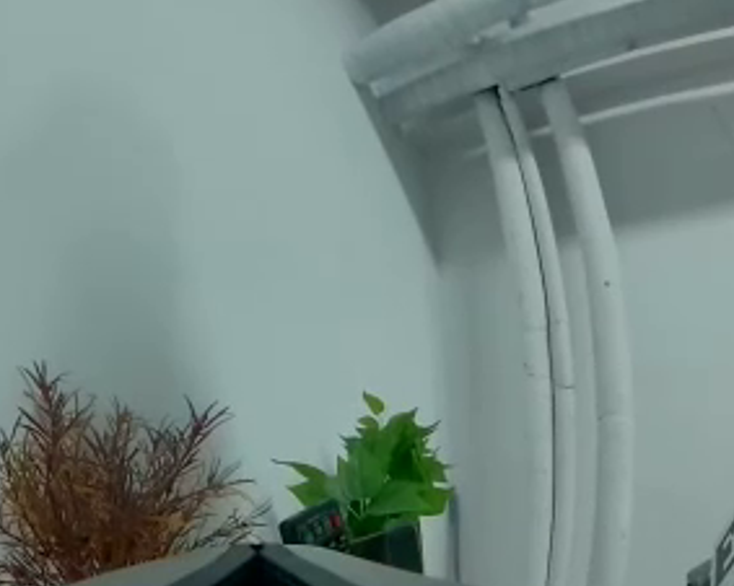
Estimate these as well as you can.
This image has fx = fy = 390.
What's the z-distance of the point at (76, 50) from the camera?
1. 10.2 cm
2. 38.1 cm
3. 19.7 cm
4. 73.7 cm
2.

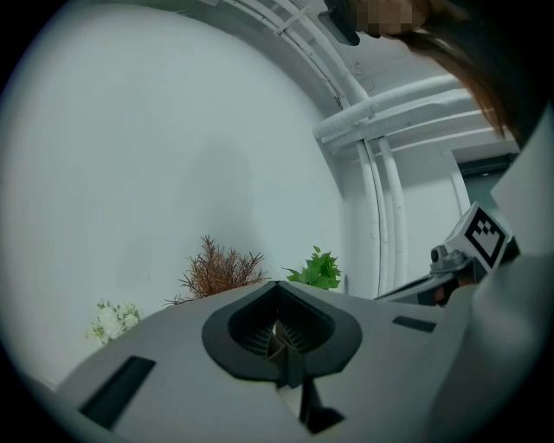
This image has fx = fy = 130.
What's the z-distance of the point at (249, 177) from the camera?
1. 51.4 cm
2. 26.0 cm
1.

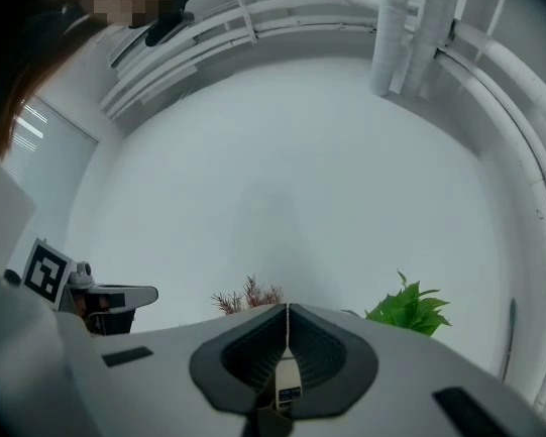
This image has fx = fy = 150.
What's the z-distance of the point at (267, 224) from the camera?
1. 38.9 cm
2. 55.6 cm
2.

